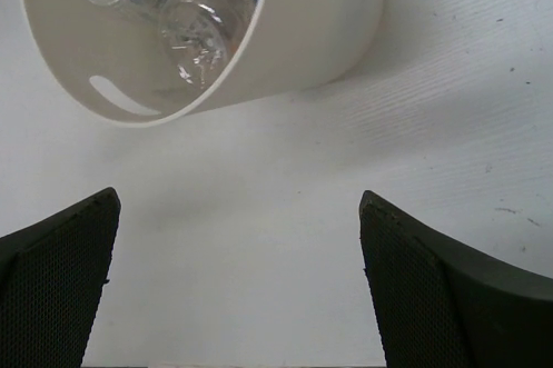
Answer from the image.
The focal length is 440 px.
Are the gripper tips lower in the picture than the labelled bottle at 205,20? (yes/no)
yes
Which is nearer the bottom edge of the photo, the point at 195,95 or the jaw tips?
the jaw tips
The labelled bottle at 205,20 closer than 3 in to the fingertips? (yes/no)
no
